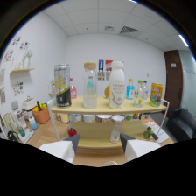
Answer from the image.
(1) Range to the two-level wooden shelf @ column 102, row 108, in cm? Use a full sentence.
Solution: The z-distance from the camera to the two-level wooden shelf @ column 102, row 108 is 25.1 centimetres.
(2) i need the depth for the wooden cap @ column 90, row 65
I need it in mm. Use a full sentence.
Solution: In camera coordinates, the wooden cap @ column 90, row 65 has a depth of 214 millimetres.
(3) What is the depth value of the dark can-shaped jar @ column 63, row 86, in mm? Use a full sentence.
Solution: The depth of the dark can-shaped jar @ column 63, row 86 is 220 millimetres.
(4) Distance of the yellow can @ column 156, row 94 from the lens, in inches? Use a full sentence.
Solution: Measured from the camera, the yellow can @ column 156, row 94 is 9.2 inches away.
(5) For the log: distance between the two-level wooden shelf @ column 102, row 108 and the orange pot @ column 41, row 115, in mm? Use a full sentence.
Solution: Taking depth into account, the two-level wooden shelf @ column 102, row 108 and the orange pot @ column 41, row 115 are 666 millimetres apart.
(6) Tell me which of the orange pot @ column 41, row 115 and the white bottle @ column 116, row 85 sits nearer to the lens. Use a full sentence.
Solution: Comparing how far the orange pot @ column 41, row 115 and the white bottle @ column 116, row 85 are from the camera, the nearer is the white bottle.
